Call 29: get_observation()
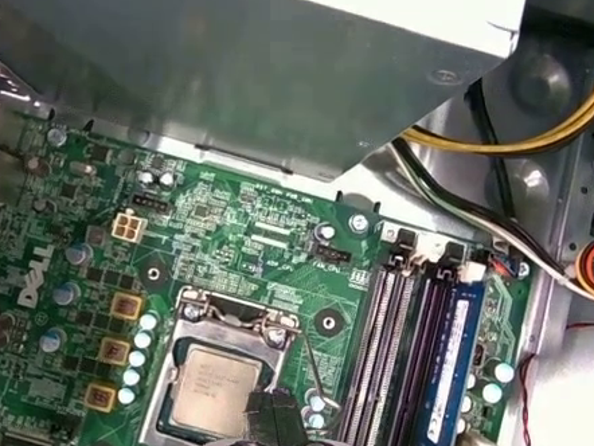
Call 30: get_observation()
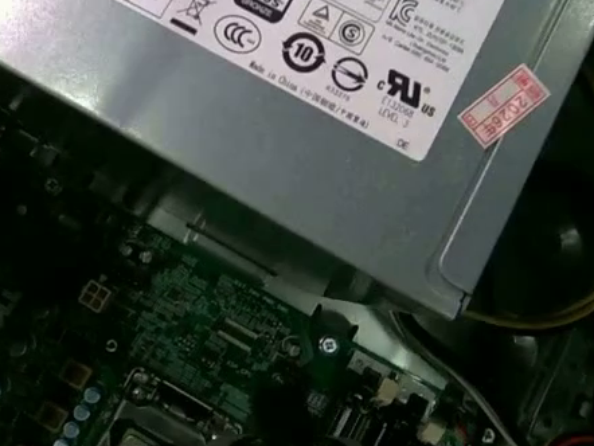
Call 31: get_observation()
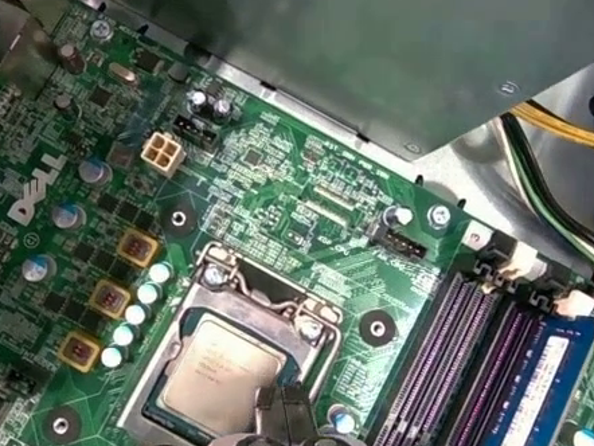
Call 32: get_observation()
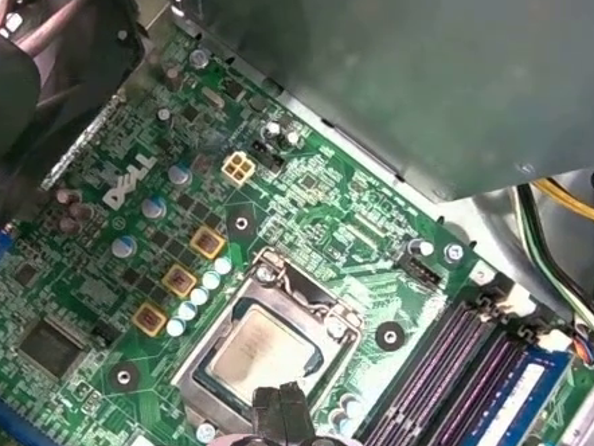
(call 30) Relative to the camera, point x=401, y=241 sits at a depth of 3.3 inches.
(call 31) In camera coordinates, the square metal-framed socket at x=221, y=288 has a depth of 6.8 inches.
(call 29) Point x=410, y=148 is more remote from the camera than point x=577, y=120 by 1.7 inches.
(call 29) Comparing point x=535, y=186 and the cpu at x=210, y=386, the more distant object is point x=535, y=186.
